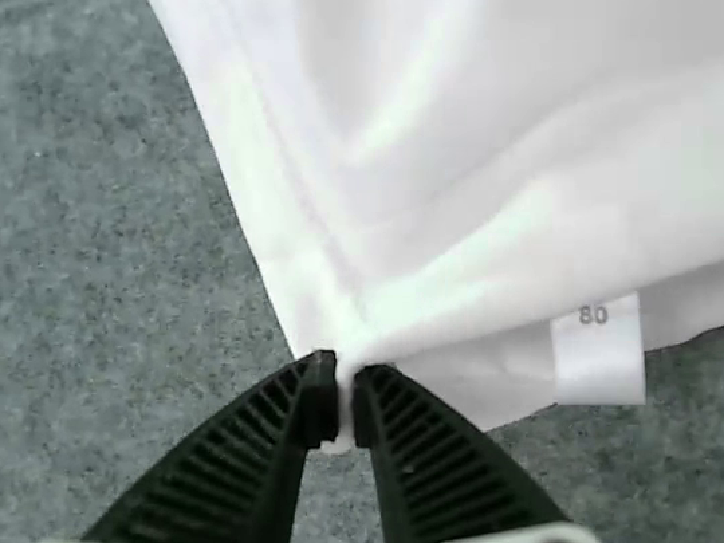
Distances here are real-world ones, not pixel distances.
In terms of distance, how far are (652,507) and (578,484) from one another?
0.016m

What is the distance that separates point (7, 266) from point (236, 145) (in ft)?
0.286

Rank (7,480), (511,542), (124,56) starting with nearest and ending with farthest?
(511,542), (124,56), (7,480)

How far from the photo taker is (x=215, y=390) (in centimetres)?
16.5

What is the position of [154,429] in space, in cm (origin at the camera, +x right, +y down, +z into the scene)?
(-5.9, 4.5, 17.4)

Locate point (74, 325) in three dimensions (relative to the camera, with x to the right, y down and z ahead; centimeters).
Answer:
(-8.2, 1.5, 17.6)

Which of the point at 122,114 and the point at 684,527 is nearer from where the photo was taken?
the point at 684,527

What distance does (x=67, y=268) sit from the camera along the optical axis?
17.2 cm

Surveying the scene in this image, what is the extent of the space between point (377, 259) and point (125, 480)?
109 mm

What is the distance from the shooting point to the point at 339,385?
0.410ft

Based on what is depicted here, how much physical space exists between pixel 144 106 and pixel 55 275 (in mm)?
57

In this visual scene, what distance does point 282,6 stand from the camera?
0.422ft

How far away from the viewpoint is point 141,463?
7.05 inches

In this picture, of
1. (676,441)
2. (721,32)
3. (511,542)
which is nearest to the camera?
(511,542)

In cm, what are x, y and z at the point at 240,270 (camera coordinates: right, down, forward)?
(-3.1, 0.0, 15.4)

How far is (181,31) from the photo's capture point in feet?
0.467

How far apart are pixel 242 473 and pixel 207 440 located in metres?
0.010

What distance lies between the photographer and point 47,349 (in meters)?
0.181

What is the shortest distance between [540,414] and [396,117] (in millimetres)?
73

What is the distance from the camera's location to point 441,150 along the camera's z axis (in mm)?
124

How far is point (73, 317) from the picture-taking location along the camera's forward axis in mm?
175

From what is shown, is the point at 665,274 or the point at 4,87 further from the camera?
the point at 4,87

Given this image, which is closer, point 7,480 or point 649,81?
point 649,81
